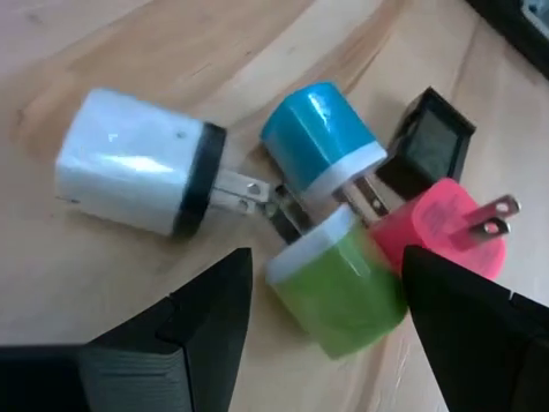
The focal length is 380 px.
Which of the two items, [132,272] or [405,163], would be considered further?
[405,163]

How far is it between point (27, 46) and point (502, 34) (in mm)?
329

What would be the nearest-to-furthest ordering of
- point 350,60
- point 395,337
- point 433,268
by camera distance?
1. point 433,268
2. point 395,337
3. point 350,60

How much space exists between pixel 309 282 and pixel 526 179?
190mm

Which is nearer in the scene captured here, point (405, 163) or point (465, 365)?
point (465, 365)

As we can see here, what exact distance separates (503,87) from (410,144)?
15.2cm

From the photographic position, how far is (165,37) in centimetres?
14.7

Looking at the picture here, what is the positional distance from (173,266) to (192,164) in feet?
0.114

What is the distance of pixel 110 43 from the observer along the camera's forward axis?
13.6cm

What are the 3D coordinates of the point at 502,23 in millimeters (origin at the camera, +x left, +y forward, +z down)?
(-186, 292, -149)

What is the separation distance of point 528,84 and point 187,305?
0.318 metres

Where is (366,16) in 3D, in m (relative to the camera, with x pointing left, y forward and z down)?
(-0.054, 0.216, -0.111)

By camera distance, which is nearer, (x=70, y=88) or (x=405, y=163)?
(x=70, y=88)

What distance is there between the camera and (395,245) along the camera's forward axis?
4.42 inches

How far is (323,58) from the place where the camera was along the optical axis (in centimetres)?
18.3

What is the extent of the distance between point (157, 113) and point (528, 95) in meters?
0.288

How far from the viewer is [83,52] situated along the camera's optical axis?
0.426ft

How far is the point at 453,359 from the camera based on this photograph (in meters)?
0.077

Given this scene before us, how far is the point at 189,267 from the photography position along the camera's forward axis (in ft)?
0.377

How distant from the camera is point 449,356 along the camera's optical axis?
0.079 metres

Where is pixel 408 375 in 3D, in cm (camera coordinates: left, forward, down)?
(-4.8, 13.0, 6.0)

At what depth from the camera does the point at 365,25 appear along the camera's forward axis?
211 mm

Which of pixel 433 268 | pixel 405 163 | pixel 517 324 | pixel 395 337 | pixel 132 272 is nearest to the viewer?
pixel 517 324
